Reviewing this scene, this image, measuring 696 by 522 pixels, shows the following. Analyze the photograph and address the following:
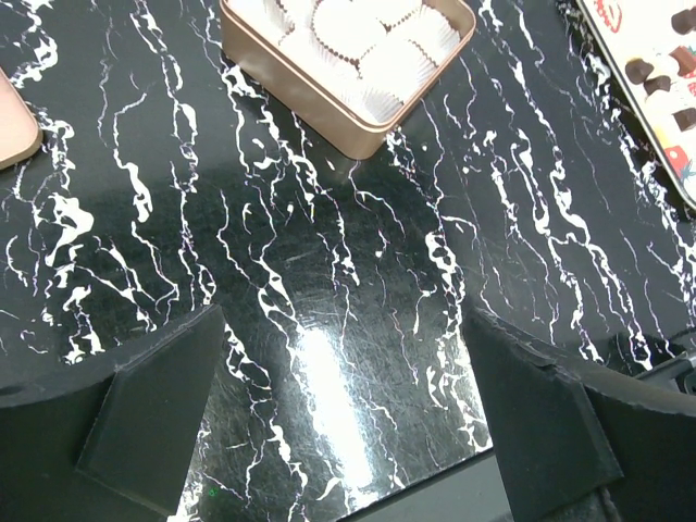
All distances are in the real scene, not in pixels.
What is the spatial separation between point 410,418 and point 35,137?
1.251 feet

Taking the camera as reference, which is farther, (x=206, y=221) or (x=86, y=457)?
(x=206, y=221)

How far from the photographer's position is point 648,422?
0.063 meters

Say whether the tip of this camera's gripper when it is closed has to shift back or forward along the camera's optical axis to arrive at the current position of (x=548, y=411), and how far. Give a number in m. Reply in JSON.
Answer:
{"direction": "back", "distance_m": 0.057}

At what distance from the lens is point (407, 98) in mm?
401

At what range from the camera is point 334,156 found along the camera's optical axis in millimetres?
403

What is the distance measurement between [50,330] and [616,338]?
0.517 metres

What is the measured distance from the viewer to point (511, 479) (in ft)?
0.366

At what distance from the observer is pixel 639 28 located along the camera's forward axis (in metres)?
0.556

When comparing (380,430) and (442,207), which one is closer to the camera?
(380,430)

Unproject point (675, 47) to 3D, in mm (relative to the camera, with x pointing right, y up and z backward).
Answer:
(440, 294, -567)

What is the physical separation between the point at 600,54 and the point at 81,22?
22.88 inches

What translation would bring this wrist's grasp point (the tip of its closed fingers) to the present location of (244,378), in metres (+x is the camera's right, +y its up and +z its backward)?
(-0.082, -0.072, -0.189)

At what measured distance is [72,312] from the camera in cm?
31.7

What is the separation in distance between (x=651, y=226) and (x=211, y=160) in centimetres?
48.9

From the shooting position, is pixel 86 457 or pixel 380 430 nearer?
pixel 86 457

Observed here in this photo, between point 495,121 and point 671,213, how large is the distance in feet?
0.811

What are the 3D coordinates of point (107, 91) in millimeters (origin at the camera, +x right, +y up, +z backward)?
(-209, 149, -362)

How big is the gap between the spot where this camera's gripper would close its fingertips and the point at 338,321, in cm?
22.1

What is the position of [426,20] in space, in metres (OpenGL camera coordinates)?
(0.079, 0.250, -0.428)

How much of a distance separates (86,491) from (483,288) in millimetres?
383

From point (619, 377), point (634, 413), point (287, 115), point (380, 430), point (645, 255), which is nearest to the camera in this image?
point (634, 413)

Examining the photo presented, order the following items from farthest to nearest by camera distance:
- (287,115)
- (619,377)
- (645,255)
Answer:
(645,255) > (287,115) > (619,377)

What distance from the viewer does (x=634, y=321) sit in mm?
450

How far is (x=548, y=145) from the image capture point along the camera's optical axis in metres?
0.475

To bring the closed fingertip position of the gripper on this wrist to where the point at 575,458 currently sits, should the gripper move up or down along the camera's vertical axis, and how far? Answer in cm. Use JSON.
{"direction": "down", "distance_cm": 1.8}

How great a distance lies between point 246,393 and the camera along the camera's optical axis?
0.336m
